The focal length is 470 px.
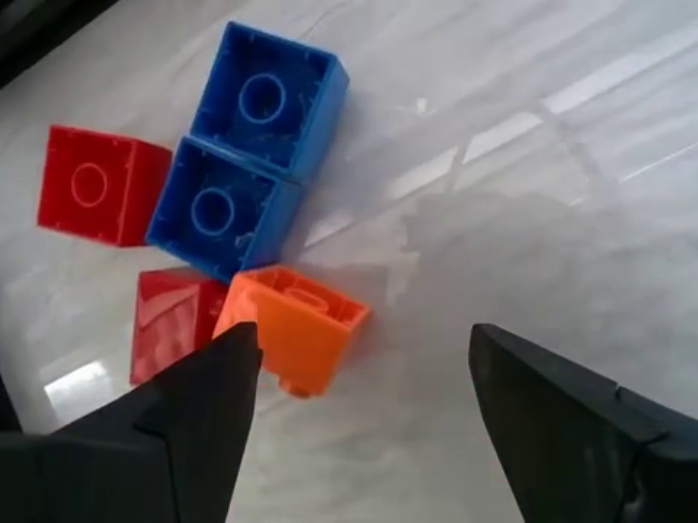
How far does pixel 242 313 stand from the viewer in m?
0.114

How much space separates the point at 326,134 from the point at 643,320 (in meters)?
0.097

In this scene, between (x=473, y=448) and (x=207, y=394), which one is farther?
(x=473, y=448)

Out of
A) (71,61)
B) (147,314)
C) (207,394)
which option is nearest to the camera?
(207,394)

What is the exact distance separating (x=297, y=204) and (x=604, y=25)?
9.2 centimetres

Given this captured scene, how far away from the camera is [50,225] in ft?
0.445

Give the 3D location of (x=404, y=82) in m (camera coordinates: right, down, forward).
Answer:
(0.016, -0.051, 0.136)

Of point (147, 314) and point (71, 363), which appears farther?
point (71, 363)

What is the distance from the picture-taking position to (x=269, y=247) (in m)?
0.132

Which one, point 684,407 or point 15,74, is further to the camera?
point 15,74

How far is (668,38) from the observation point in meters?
0.123

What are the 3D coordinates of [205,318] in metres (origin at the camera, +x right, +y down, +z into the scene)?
(-0.038, 0.015, 0.121)

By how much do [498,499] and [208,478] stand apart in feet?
0.317

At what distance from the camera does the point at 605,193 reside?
12.8 centimetres

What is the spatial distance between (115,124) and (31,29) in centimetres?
4.0

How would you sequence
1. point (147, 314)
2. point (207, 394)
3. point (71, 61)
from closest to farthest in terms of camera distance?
1. point (207, 394)
2. point (147, 314)
3. point (71, 61)

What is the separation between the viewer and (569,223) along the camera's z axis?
13.0cm

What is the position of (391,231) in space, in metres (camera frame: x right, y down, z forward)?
(0.012, -0.009, 0.139)

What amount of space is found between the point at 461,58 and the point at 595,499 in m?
0.110

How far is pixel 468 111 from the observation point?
0.133 meters

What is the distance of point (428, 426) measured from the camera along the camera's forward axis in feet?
0.459

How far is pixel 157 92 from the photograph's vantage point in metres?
0.152
